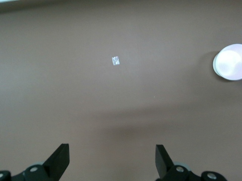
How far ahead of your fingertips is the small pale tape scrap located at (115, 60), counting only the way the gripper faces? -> Approx. 41.1 centimetres.
